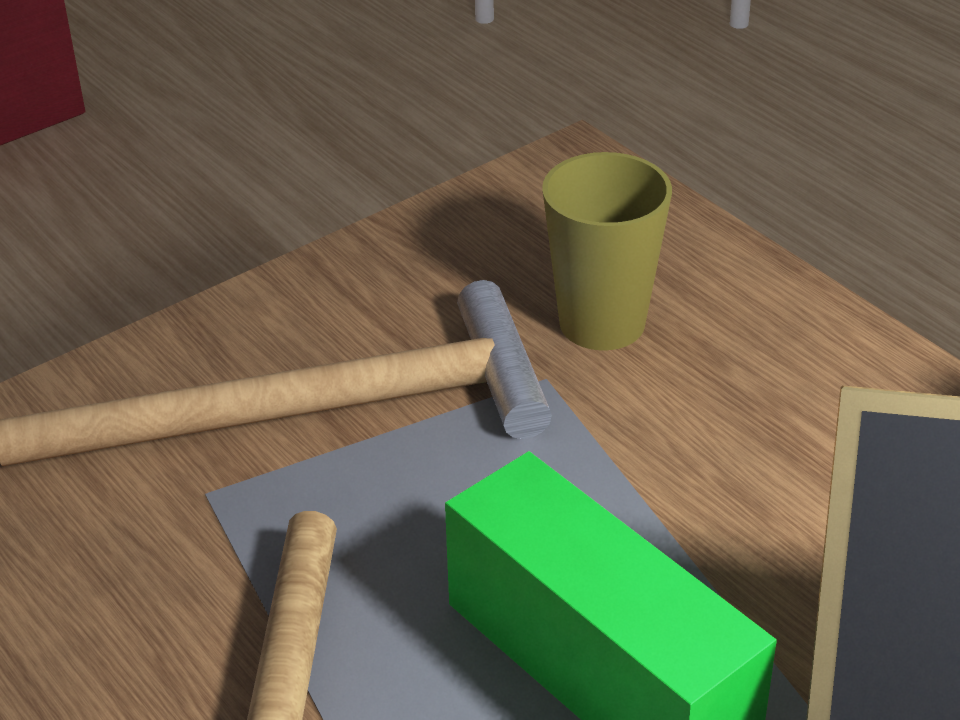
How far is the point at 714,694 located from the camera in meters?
0.72

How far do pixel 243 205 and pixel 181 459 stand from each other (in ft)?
4.38

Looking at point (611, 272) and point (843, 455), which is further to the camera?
point (611, 272)

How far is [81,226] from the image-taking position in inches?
86.95

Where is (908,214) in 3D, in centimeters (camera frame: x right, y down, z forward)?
(54.5, -18.5, 219.7)

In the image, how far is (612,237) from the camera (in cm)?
93.5

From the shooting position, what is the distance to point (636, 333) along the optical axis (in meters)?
1.00

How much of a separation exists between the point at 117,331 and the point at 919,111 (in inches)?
63.86

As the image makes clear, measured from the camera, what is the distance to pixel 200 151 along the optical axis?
2337 mm

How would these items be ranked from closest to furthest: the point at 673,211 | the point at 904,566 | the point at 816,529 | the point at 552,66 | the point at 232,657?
1. the point at 904,566
2. the point at 232,657
3. the point at 816,529
4. the point at 673,211
5. the point at 552,66

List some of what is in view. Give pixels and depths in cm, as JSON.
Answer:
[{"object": "cup", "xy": [602, 253], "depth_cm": 94.4}]

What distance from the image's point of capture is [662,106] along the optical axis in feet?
7.88

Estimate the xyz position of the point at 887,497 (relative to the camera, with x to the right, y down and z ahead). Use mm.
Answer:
(167, 56, 709)

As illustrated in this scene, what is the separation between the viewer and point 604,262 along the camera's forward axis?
3.113ft

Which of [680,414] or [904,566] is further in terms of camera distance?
[680,414]

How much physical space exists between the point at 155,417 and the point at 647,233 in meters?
0.28

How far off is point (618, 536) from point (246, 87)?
5.853 feet

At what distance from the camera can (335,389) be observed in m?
0.95
